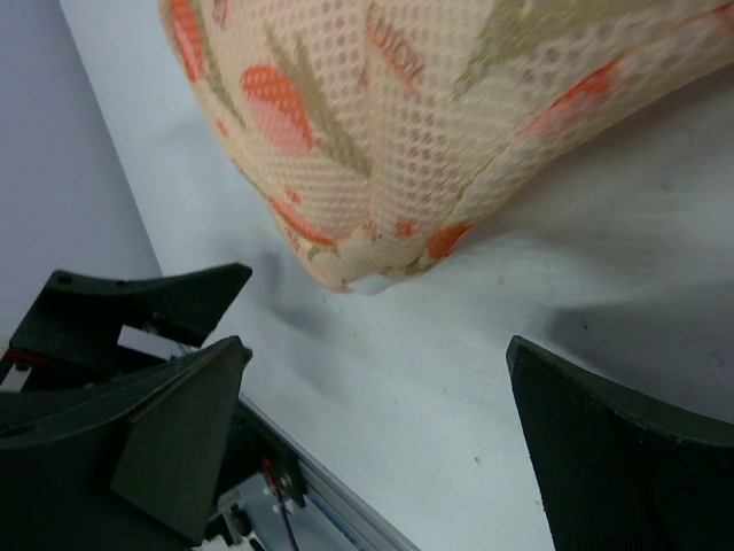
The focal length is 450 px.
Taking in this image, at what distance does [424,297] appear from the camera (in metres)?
0.203

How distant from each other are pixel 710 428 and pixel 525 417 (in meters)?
0.061

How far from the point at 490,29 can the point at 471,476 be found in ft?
0.673

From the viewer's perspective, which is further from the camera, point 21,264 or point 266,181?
point 21,264

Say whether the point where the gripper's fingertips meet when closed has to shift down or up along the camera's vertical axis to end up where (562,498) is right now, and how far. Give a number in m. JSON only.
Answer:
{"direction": "down", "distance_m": 0.033}

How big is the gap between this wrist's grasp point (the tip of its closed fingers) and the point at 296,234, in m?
0.049

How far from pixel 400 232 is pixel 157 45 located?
1.134 feet

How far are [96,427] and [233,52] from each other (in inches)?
4.07

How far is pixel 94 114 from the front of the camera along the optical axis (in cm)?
60.8

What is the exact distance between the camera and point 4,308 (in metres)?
0.585

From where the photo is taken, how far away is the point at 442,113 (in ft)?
0.299

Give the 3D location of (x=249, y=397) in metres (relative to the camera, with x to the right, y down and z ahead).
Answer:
(-0.154, 0.140, 0.548)

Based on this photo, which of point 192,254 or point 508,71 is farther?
point 192,254

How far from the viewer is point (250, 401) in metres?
0.545

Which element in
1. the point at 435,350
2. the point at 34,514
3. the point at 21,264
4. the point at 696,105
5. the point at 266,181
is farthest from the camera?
the point at 21,264

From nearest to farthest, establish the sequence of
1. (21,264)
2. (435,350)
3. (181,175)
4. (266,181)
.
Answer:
(266,181) → (435,350) → (181,175) → (21,264)

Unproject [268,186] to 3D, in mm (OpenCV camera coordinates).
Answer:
(-36, -32, 152)

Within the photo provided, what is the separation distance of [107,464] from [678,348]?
0.137 meters

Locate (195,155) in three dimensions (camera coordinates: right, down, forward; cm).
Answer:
(-15.2, -10.7, 37.7)

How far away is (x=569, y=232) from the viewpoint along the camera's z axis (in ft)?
0.445

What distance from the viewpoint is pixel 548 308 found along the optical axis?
0.151 m

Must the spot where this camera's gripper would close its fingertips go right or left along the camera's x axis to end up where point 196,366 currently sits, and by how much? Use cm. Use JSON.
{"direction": "left", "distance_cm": 4.4}

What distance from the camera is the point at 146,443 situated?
87mm

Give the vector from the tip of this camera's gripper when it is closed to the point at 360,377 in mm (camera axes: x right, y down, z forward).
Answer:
(-8, 41, 132)

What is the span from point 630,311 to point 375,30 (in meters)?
0.102

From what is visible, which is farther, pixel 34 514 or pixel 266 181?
pixel 266 181

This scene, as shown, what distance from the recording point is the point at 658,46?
0.064m
